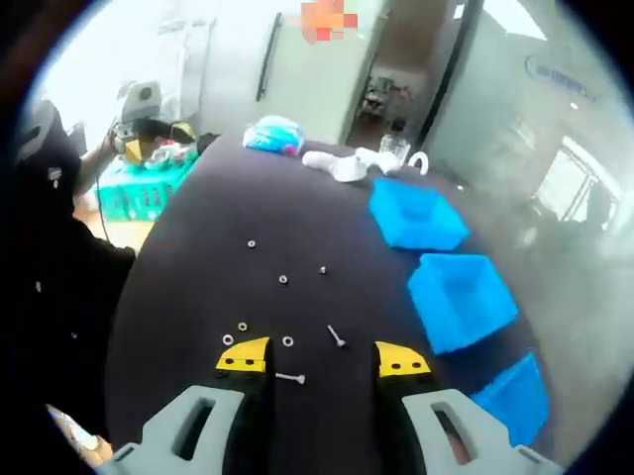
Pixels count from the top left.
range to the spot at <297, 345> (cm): 18
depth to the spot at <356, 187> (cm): 42
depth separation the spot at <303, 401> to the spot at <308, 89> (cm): 111
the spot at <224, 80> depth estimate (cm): 112
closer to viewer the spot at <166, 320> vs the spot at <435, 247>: spot at <166, 320>
